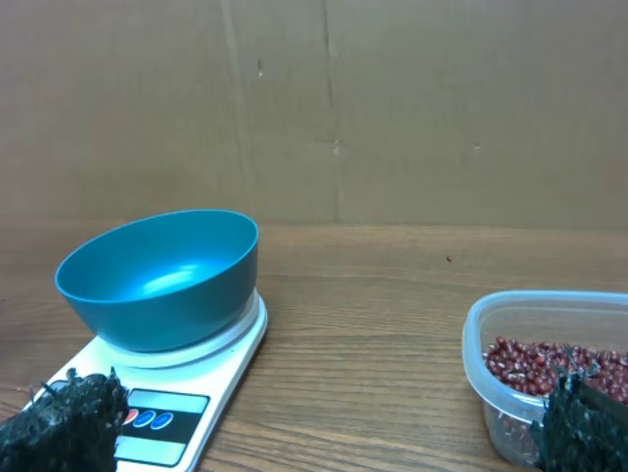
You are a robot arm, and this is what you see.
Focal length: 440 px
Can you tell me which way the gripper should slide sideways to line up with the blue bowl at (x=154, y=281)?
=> Left
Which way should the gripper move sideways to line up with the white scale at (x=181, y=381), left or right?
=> Left
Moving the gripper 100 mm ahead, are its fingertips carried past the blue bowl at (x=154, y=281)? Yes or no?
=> No
